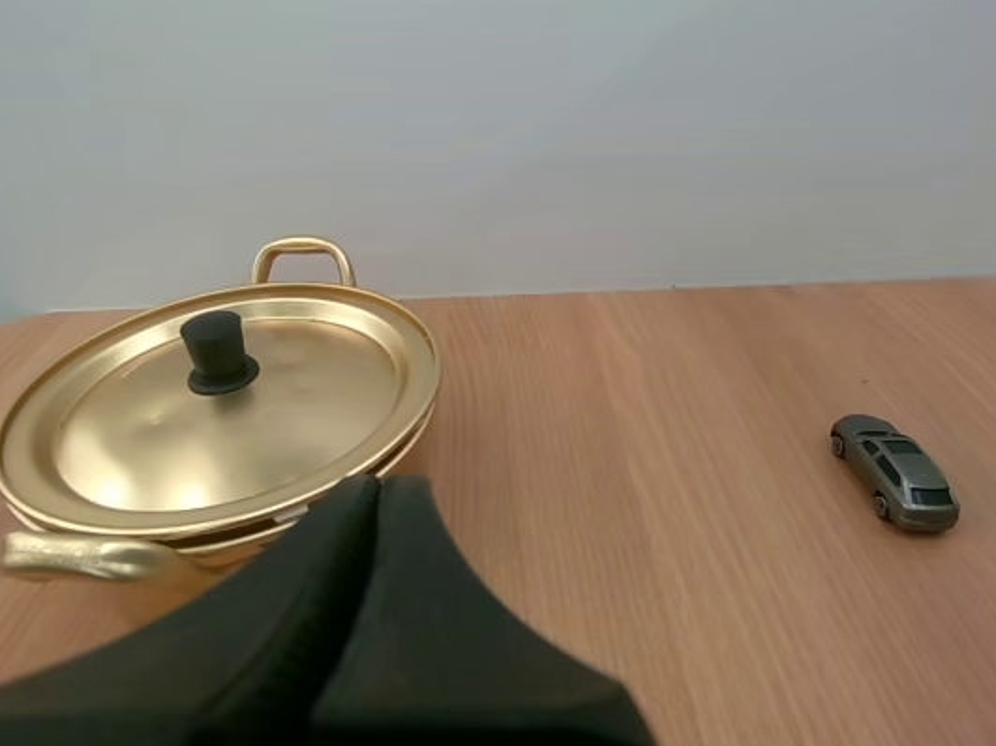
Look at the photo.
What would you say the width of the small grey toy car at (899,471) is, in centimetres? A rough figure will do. Close to 3 cm.
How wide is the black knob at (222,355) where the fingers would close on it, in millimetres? About 20 mm across.
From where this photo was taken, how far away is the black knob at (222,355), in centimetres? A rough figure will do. I'd estimate 27 cm.
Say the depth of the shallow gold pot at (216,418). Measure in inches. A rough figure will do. Around 10 in.
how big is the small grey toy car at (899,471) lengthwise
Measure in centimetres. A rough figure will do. Looks like 7 cm.
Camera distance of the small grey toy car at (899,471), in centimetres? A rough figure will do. 30 cm, roughly.
